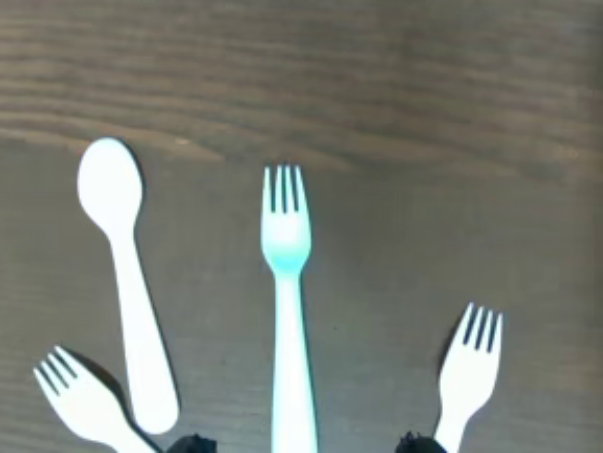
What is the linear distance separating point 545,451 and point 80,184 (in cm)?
27.7

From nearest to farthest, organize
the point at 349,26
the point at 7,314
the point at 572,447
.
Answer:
the point at 572,447, the point at 7,314, the point at 349,26

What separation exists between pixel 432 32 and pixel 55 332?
0.263 m

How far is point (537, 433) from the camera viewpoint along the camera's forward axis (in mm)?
333

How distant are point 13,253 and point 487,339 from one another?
25.3 cm

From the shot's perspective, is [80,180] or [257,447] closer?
[257,447]

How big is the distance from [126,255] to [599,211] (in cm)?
25.1

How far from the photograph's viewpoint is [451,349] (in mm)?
338

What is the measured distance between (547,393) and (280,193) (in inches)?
6.66

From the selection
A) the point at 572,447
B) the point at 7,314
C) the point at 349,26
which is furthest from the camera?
the point at 349,26

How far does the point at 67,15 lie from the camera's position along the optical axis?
15.54 inches

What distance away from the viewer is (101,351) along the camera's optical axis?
1.149ft

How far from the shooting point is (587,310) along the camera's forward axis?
0.345 m

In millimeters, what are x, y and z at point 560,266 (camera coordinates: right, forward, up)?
(134, 351, -21)

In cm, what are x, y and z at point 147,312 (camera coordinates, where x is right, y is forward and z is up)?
(-8.0, 35.2, -4.5)

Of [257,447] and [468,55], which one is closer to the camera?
[257,447]

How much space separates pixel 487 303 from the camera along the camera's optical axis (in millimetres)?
348

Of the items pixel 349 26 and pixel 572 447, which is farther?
pixel 349 26

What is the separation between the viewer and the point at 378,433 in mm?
336

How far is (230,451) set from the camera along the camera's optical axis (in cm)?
33.6

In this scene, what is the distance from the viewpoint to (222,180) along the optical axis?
36.8 centimetres

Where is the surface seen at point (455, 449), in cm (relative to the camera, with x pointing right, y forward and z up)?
(7.6, 33.2, -11.0)

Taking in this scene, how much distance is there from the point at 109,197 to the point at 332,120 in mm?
128
